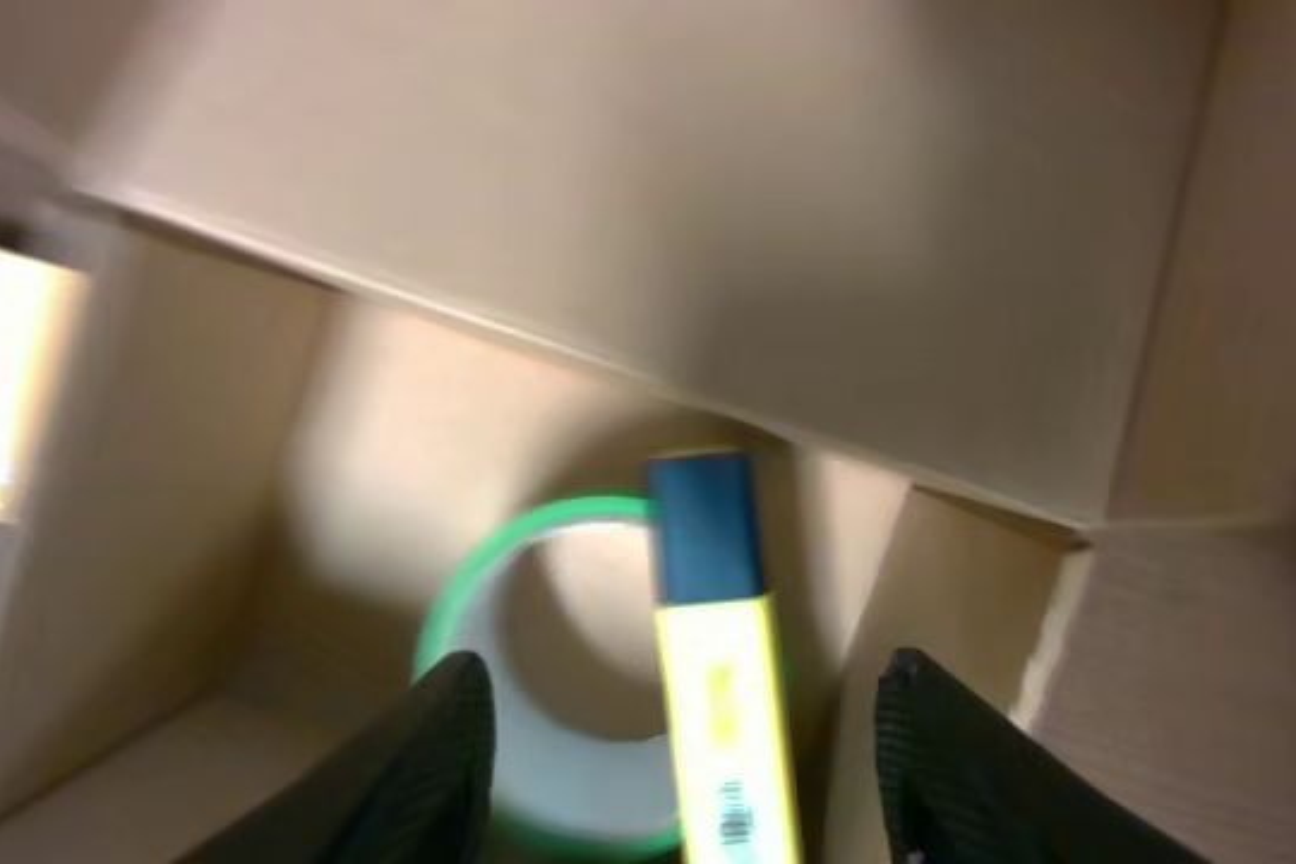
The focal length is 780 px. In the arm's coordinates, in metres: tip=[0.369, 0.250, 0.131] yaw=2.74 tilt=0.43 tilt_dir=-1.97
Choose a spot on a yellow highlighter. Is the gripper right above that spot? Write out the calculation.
Yellow highlighter: at (716, 625)
Where the gripper would land: (681, 591)
Error right in the picture ≈ 0.008 m
Error up in the picture ≈ -0.008 m
Picture right, in the arm's axes = (cos(yaw), sin(yaw)) = (cos(2.74), sin(2.74)) = (-0.920, 0.391)
Picture up, in the arm's axes = (-sin(yaw), cos(yaw)) = (-0.391, -0.920)
Move = error right × picture right + error up × picture up = 0.008 × (-0.920, 0.391) + (-0.008) × (-0.391, -0.920) = (-0.004, 0.010) m
Goal = tip + move = (0.369, 0.250) + (-0.004, 0.010) = (0.365, 0.260) m
Length of the move = √((-0.004)² + 0.010²) = 0.011 m
Lined up (within 0.02 m)? 0.011 < 0.02, so yes
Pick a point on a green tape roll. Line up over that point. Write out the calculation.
Green tape roll: at (582, 793)
Where the gripper would land: (681, 591)
Error right in the picture ≈ -0.027 m
Error up in the picture ≈ -0.066 m
Picture right, in the arm's axes = (cos(yaw), sin(yaw)) = (cos(2.74), sin(2.74)) = (-0.920, 0.391)
Picture up, in the arm's axes = (-sin(yaw), cos(yaw)) = (-0.391, -0.920)
Move = error right × picture right + error up × picture up = -0.027 × (-0.920, 0.391) + (-0.066) × (-0.391, -0.920) = (0.051, 0.050) m
Goal = tip + move = (0.369, 0.250) + (0.051, 0.050) = (0.420, 0.300) m
Length of the move = √(0.051² + 0.050²) = 0.071 m
Already lined up (within 0.02 m)? 0.071 ≥ 0.02, so no
